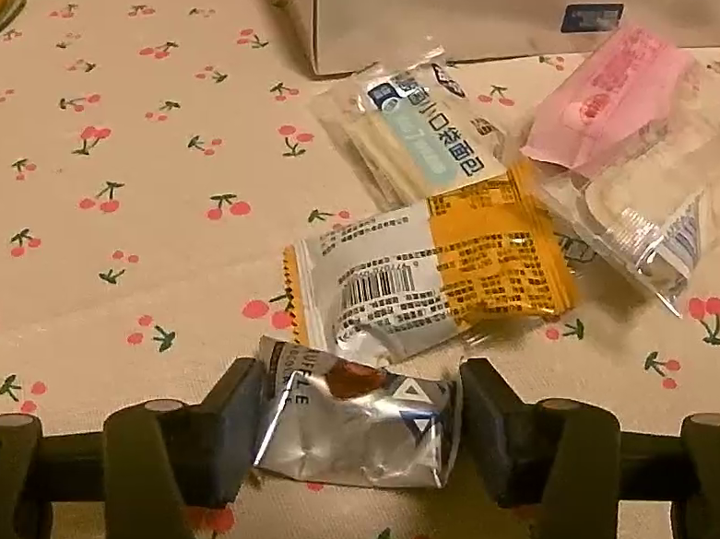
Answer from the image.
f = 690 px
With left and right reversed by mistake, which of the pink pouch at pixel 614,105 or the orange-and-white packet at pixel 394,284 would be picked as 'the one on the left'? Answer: the pink pouch
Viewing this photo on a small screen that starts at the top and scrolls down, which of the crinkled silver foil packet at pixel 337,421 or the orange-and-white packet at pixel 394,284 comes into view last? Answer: the crinkled silver foil packet
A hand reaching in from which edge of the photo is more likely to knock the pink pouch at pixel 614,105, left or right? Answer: right
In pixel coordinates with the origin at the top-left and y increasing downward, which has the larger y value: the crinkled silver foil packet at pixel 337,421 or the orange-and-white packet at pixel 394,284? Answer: the crinkled silver foil packet
